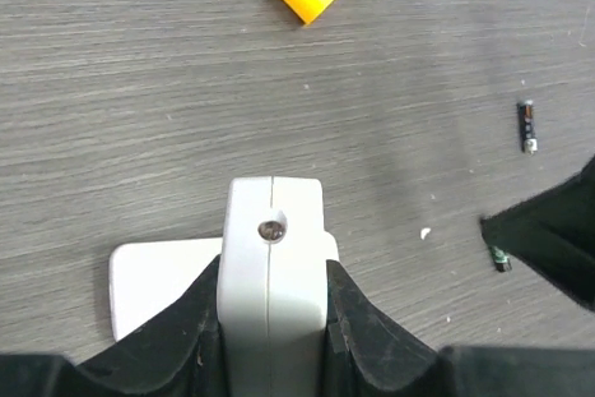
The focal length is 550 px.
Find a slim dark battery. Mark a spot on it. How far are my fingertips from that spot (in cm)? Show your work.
Where the fingertips would meet: pixel (271, 267), depth: about 14.9 cm
Slim dark battery: pixel (528, 139), depth: about 44.6 cm
Ahead = object depth - fingertip depth = 44.6 - 14.9 = 29.7 cm
Right of the fingertips: about 20.3 cm
Down from the fingertips: about -6.7 cm
Distance = sqrt(ahead^2 + right^2 + down^2) = sqrt(29.7^2 + 20.3^2 + (-6.7)^2) = 36.6 cm
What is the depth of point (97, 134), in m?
0.299
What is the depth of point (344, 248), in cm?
35.8
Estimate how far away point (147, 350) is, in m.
0.082
